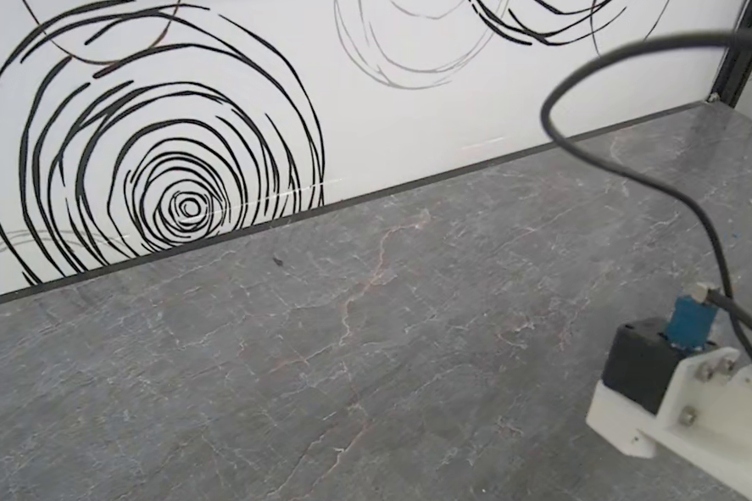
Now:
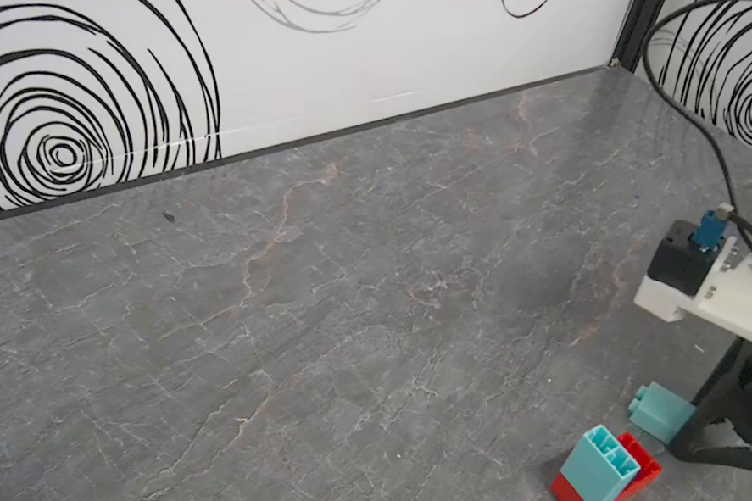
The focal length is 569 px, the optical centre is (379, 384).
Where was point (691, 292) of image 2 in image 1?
moved
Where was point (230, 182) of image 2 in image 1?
[331, 229]
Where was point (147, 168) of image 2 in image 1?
[259, 216]
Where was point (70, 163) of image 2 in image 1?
[195, 214]
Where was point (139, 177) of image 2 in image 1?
[252, 225]
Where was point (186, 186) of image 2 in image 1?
[292, 232]
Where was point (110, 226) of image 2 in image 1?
[228, 270]
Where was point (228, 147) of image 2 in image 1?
[331, 196]
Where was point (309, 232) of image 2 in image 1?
[402, 275]
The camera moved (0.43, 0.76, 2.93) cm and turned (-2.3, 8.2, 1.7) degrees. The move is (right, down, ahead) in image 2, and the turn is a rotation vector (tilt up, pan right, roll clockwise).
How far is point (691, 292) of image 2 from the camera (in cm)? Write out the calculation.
In image 1: it moved, so can't triangulate
Depth ~ 33.8 cm
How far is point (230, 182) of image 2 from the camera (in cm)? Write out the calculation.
In image 1: (331, 229)
Lens distortion: small, but non-square pixels can throw off triangulation
Depth ~ 53.3 cm
